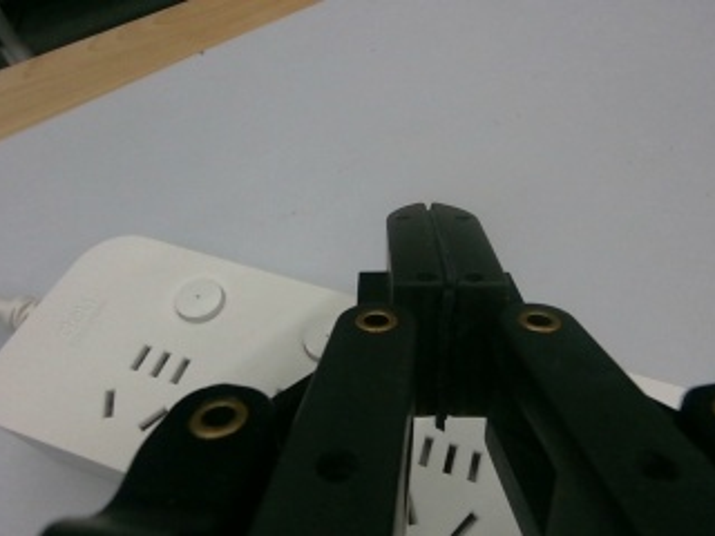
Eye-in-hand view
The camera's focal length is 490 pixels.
Query: Locate a white power strip with one point.
Result: column 146, row 345
